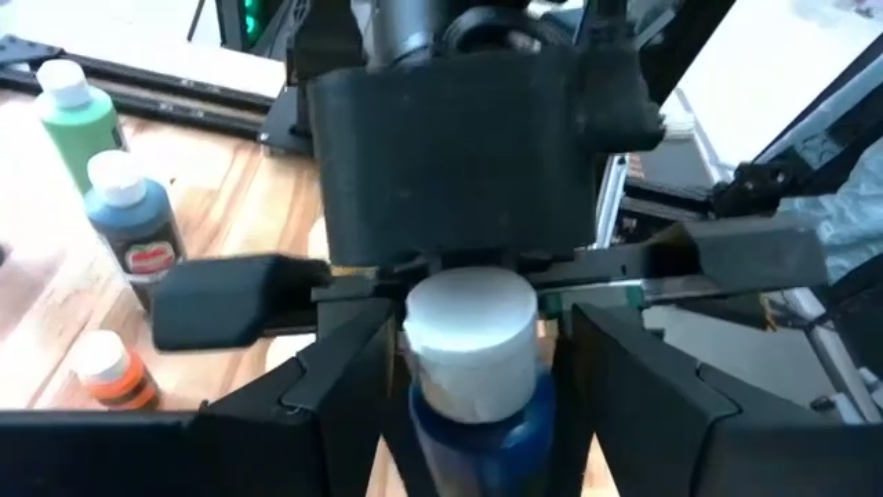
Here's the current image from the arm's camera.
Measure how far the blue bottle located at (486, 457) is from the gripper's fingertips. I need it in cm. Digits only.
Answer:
2.9
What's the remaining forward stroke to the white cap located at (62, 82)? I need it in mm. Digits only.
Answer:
253
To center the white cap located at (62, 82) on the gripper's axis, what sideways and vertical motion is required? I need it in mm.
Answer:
294 left / 62 up
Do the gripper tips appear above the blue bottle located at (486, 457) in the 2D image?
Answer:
yes
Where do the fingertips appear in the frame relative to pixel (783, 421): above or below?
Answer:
above
